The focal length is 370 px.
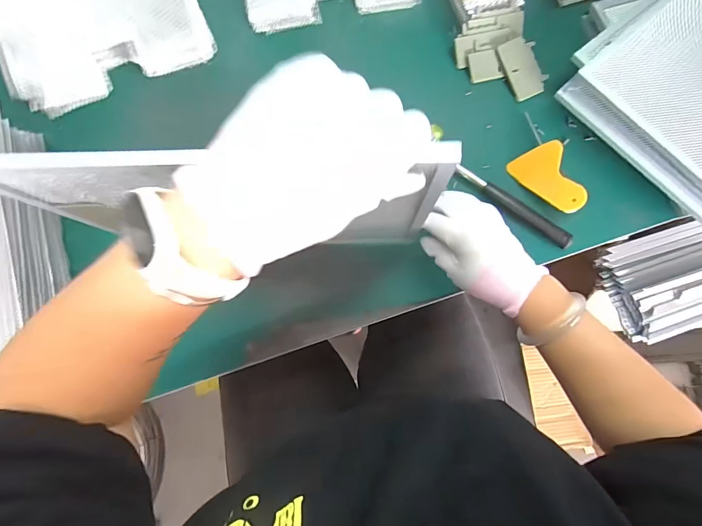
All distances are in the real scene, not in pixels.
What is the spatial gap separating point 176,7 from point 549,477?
0.699 m

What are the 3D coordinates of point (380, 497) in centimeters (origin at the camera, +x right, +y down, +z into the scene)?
(2.0, 15.5, 24.5)

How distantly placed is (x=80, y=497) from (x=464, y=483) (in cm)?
23.0

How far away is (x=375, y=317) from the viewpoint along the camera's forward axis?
475 millimetres

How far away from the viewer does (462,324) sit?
2.145ft

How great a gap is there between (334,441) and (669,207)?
1.769ft

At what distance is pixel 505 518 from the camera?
0.223 m

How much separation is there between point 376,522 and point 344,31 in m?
0.620

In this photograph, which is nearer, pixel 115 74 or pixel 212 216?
pixel 212 216

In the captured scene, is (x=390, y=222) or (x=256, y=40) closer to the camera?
(x=390, y=222)

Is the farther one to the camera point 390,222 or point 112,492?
point 390,222

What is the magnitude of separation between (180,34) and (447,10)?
39.7 centimetres

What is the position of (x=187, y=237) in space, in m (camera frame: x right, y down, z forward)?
(-0.083, -0.013, 0.189)

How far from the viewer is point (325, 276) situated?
471 mm

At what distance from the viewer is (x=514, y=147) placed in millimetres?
527

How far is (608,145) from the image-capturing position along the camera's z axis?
0.514m

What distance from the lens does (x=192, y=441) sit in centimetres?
112.8

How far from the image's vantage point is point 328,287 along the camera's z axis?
1.548ft

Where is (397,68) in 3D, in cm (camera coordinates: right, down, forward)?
(7.1, -30.2, 57.6)

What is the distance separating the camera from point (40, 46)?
51.6 cm

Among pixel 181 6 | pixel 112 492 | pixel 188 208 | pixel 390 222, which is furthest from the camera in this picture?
pixel 181 6

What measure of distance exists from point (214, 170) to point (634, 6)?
62.3cm

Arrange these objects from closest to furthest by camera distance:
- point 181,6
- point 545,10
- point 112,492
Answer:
point 112,492 → point 181,6 → point 545,10
